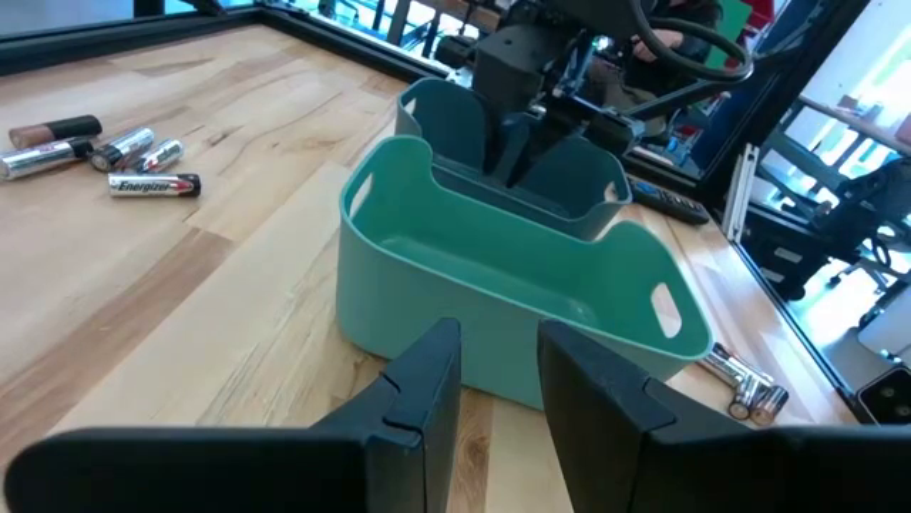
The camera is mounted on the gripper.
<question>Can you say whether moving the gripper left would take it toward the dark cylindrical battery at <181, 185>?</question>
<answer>Yep</answer>
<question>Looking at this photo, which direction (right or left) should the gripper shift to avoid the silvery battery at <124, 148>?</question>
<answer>right</answer>
